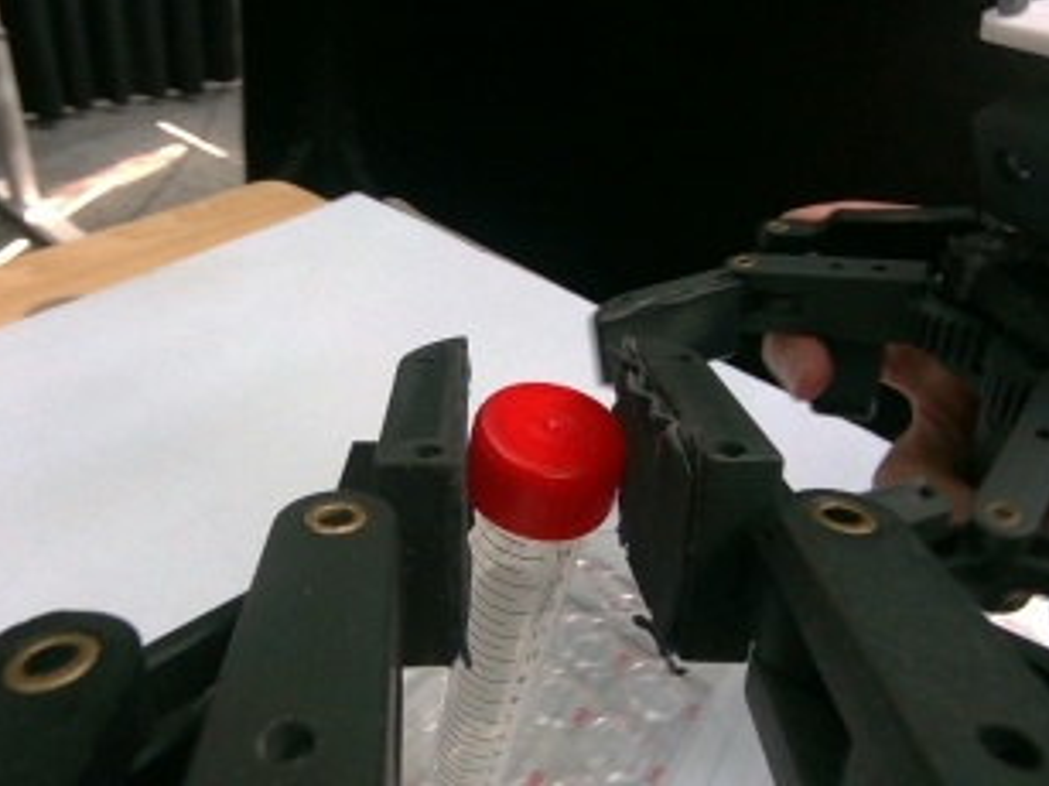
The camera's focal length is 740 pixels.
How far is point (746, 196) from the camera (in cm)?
96.6
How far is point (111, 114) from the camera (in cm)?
217.2
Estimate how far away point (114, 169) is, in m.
1.908
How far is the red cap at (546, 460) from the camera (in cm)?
9.1
